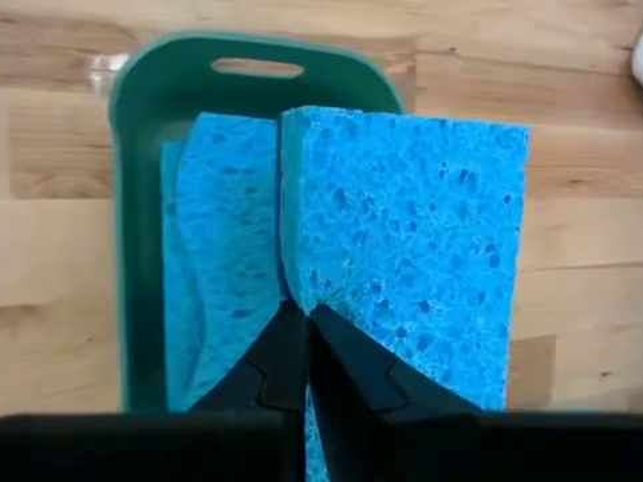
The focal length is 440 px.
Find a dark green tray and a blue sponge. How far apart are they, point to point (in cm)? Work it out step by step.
Dark green tray: at (149, 94), depth ~ 16.2 cm
Blue sponge: at (405, 185), depth ~ 10.2 cm
Gap across the image ~ 8.8 cm
Depth gap = 16.2 - 10.2 = 6.0 cm
Total distance = sqrt(gap across the image**2 + depth gap**2) = sqrt(8.8**2 + 6.0**2) = 10.7 cm
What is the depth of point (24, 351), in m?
0.182
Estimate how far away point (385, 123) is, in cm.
10.1
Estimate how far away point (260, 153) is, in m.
0.126
